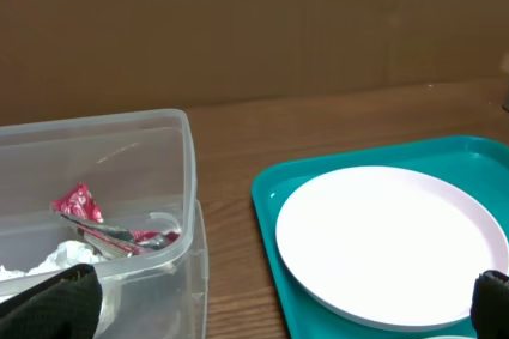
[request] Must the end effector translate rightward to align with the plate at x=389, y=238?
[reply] Yes
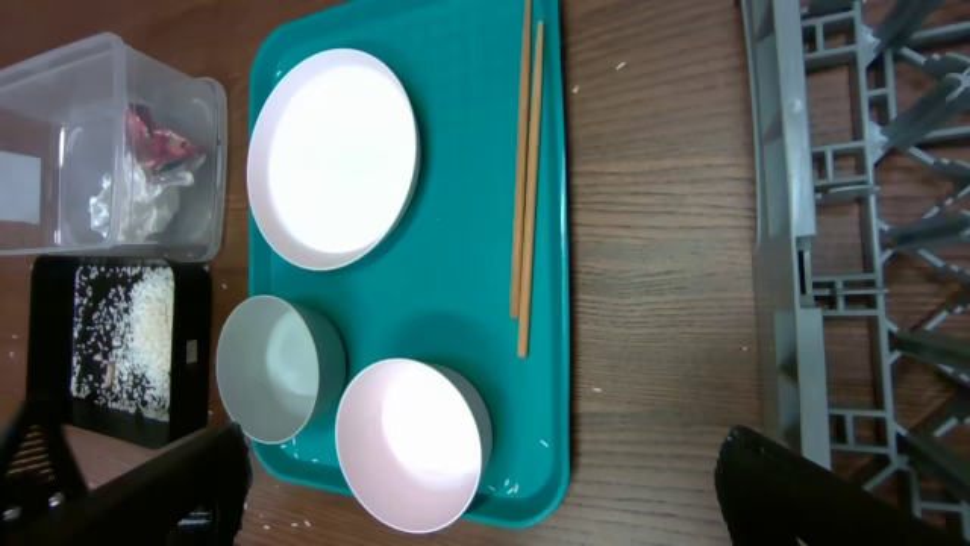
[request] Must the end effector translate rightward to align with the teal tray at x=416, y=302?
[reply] No
